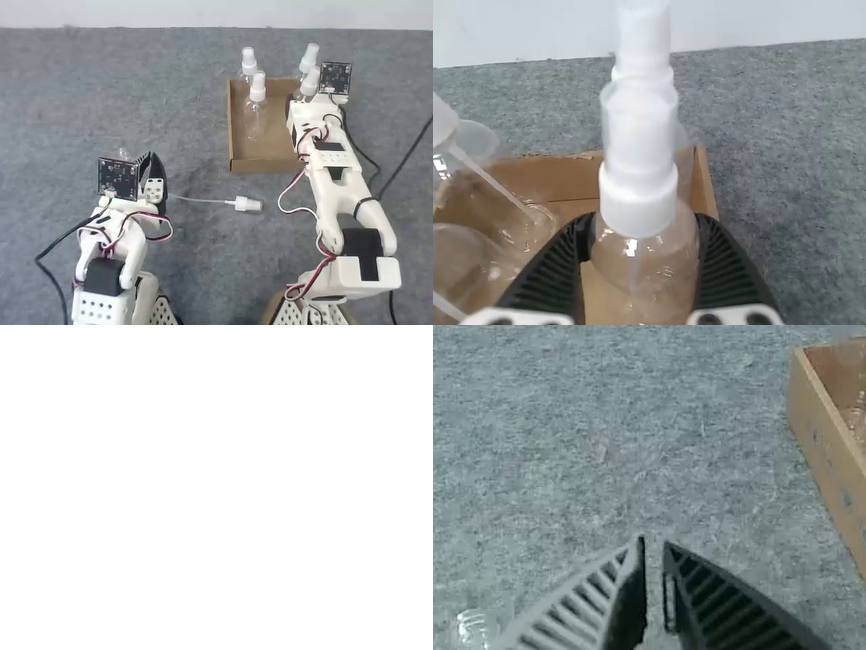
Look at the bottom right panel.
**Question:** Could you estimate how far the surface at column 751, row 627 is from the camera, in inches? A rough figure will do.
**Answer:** 4 inches

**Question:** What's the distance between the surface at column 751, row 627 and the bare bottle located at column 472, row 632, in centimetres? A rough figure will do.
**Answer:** 19 centimetres

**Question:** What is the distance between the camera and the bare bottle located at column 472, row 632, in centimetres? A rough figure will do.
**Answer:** 26 centimetres

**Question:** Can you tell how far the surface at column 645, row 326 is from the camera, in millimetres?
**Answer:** 422 millimetres

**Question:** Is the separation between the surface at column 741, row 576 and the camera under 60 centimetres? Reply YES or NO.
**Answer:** YES

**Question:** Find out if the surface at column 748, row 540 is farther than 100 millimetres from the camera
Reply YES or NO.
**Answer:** YES

